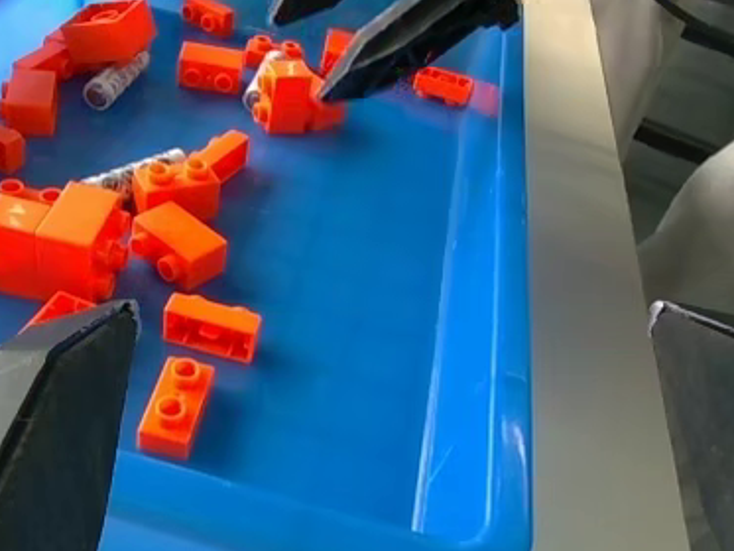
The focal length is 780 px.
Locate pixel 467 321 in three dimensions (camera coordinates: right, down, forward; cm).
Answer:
(3.2, 1.5, 25.2)

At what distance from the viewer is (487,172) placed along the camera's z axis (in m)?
0.298

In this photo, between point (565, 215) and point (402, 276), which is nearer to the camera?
point (402, 276)

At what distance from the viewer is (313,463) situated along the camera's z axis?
9.05 inches

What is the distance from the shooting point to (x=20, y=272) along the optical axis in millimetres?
247

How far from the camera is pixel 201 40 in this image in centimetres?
42.7

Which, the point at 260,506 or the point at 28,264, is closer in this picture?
the point at 260,506

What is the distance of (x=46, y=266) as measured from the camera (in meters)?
0.243

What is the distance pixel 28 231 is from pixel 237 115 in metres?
0.156

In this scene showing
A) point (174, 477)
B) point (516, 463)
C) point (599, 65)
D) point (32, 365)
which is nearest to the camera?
point (32, 365)

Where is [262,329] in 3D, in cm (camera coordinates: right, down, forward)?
(-3.6, 1.9, 26.7)

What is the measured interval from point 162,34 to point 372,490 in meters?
0.300

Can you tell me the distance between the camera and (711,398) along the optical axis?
89mm

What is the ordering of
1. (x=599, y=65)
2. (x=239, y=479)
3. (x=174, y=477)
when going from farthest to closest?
(x=599, y=65) > (x=239, y=479) > (x=174, y=477)

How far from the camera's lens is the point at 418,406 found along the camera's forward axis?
0.257 metres

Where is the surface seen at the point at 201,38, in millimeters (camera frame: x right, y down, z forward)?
(-92, -132, 429)

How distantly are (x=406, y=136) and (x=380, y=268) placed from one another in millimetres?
107

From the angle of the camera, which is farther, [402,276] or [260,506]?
[402,276]

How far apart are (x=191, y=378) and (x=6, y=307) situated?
0.074 meters

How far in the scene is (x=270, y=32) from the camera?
0.450 metres

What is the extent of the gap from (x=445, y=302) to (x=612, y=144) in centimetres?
21.7

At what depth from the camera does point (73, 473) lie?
0.258 feet

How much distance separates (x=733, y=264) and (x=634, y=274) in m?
0.369
